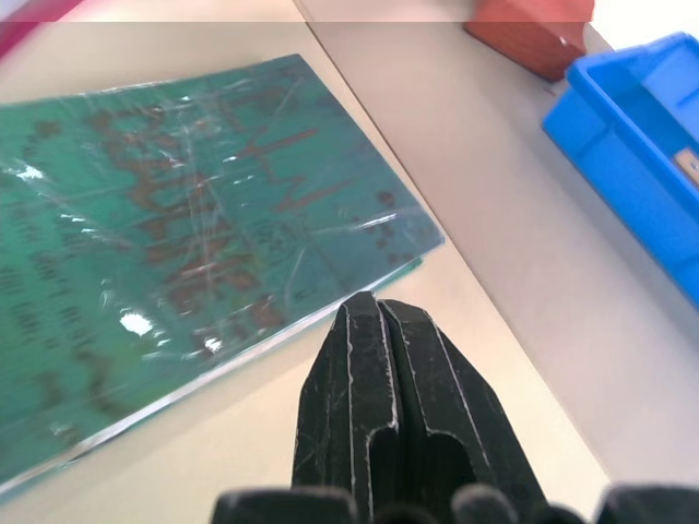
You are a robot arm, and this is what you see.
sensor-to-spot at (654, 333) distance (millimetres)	317
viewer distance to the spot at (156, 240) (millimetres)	205
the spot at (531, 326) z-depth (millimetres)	279
